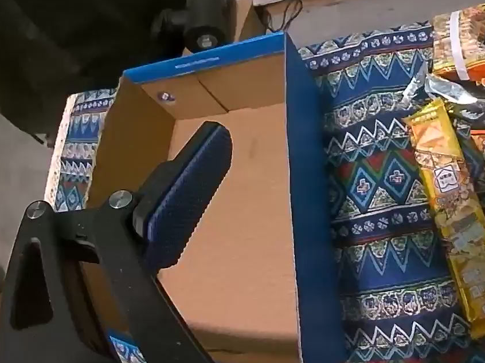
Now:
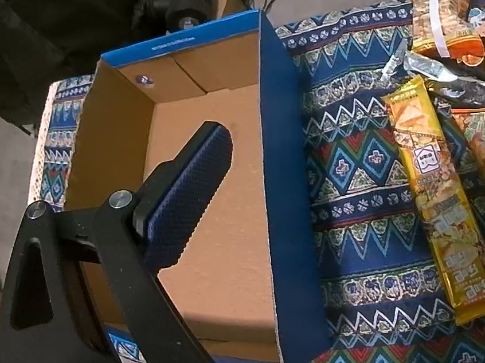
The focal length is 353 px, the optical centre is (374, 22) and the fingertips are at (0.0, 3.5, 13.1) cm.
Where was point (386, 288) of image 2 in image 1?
[404, 303]
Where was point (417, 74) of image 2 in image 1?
[438, 96]
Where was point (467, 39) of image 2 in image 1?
out of view
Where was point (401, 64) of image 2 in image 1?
[422, 87]
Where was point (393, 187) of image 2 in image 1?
[413, 206]
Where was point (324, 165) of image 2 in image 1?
[345, 184]
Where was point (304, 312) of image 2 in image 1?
[322, 325]
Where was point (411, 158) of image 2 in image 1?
[431, 178]
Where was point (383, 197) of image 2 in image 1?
[403, 215]
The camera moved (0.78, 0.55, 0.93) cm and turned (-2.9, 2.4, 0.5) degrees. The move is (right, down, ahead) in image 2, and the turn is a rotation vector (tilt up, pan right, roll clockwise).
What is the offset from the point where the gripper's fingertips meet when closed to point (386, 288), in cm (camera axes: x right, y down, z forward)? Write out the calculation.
Match in image 1: (404, 303)
Lens distortion: too large to triangulate
Estimated depth ≈ 22.7 cm
Right of the camera ≈ 1.0 cm
Down from the camera ≈ 21.8 cm
From the fingertips = (right, down, depth) - fingertips = (1.0, 21.8, 22.7) - (0.0, 3.5, 13.1) = (1.0, 18.3, 9.6) cm
Between the fingers? no
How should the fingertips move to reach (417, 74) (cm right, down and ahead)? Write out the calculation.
Match in image 1: (438, 96)
Lens distortion: small
With the camera's turn undone = (438, 96) rotated by (2.9, -2.4, -0.5) degrees = (423, 77)
Disparity in x = 423 - 417 = 6 px, too small to triangulate
Estimated depth ≈ 34.3 cm
Right of the camera = (x - centre x) · depth / focal length = (417 - 374) · 34.3 / 353 = 4.2 cm
Down from the camera = (y - centre y) · depth / focal length = (74 - 22) · 34.3 / 353 = 5.1 cm
From the fingertips = (right, down, depth) - fingertips = (4.2, 5.1, 34.3) - (0.0, 3.5, 13.1) = (4.2, 1.6, 21.2) cm
Between the fingers? no
